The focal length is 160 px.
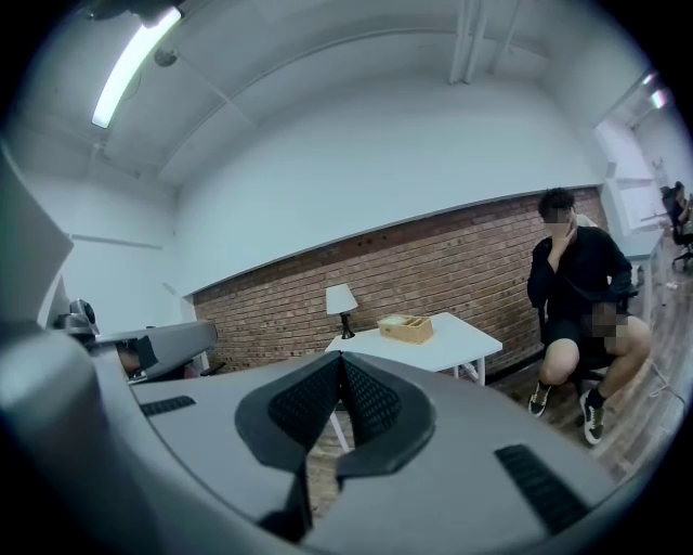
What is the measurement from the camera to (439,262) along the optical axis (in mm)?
1092

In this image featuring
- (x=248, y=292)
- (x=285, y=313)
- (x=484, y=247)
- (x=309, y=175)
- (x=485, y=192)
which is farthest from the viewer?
(x=248, y=292)

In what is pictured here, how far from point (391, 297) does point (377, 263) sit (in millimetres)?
270

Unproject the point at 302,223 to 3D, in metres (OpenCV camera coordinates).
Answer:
(-0.320, -0.381, 1.205)

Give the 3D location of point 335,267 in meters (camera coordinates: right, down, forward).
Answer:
(-0.073, -0.050, 1.281)

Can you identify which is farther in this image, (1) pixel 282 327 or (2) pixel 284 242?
(1) pixel 282 327

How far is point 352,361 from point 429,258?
3.927ft

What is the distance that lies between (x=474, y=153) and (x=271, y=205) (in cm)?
172.6

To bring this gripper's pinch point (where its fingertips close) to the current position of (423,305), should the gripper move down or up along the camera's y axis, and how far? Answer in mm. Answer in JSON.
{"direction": "down", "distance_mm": 177}

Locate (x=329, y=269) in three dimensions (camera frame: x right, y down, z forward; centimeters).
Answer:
(-11.7, -3.3, 129.2)

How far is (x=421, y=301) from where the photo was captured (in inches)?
43.94

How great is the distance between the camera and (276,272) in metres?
1.413

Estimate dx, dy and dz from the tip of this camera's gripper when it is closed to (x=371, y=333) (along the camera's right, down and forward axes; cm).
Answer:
(19.1, 34.6, 94.1)

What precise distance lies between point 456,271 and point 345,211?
913mm

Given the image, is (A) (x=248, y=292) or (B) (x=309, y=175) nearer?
(B) (x=309, y=175)

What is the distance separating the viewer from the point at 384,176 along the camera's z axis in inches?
41.92

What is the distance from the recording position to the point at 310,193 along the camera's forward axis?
1.198m

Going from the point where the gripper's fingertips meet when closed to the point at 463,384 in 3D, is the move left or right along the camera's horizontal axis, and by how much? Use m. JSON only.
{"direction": "right", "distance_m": 0.062}

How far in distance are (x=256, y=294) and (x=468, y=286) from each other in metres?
1.821

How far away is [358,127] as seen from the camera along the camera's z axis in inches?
43.89

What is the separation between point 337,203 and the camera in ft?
3.750

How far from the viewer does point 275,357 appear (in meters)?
1.409

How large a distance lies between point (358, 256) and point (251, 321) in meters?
1.231

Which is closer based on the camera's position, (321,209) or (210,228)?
(321,209)

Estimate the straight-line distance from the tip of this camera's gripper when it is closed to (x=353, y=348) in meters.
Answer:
0.842

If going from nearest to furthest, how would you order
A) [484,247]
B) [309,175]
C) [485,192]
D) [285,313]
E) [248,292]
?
[485,192], [484,247], [309,175], [285,313], [248,292]

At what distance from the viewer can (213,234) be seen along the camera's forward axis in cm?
146.6
